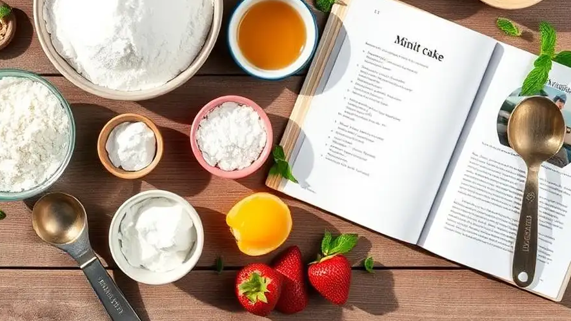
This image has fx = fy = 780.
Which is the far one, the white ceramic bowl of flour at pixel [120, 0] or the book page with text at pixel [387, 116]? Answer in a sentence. My answer is the book page with text.
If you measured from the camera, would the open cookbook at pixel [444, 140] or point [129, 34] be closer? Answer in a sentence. That's point [129, 34].
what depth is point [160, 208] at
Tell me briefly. Looks like 76.3 centimeters.
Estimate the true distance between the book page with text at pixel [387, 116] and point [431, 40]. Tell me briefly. roughly 8.9 centimeters
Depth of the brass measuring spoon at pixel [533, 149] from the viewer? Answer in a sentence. I'd estimate 78.6 centimeters.
